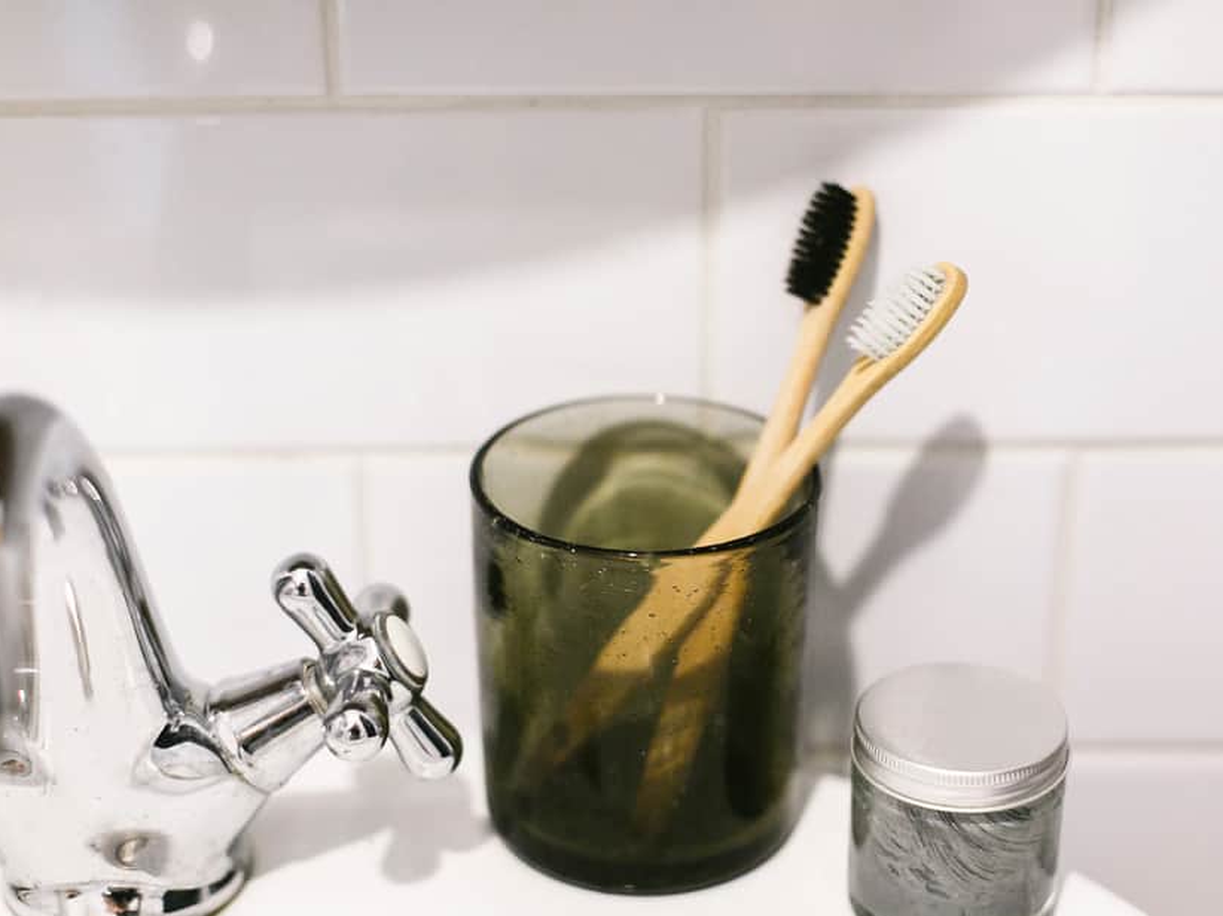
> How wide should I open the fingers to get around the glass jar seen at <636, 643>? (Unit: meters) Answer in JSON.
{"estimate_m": 0.080}
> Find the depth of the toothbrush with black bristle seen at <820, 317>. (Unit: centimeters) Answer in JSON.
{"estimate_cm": 59.9}
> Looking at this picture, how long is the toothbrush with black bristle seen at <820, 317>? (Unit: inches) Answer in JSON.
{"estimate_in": 6.8}
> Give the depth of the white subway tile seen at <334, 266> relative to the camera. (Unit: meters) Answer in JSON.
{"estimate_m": 0.615}
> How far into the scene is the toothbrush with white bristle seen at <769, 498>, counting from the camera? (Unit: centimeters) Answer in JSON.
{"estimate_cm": 57.6}
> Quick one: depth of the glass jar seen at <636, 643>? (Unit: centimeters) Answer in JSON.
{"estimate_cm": 57.5}
